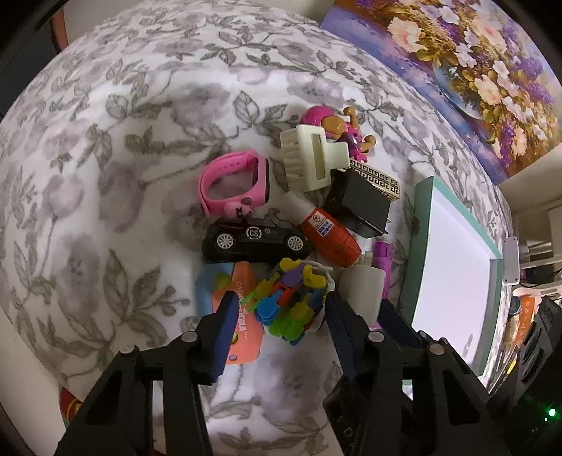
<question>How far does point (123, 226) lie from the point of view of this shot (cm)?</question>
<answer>Point (123, 226) sits about 13.7 cm away.</answer>
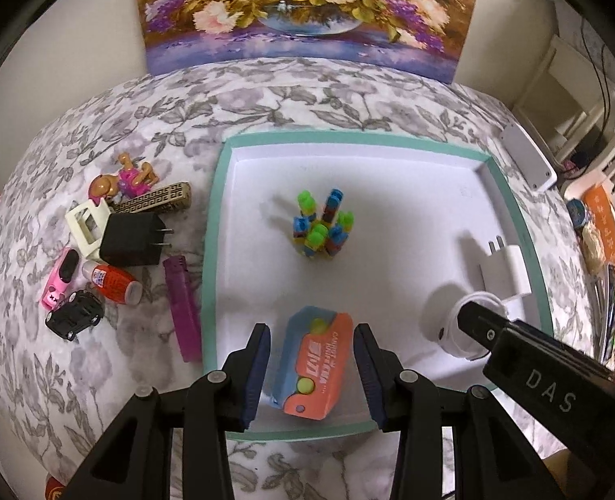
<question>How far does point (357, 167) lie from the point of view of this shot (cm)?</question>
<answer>Point (357, 167) sits about 22.5 cm away.</answer>
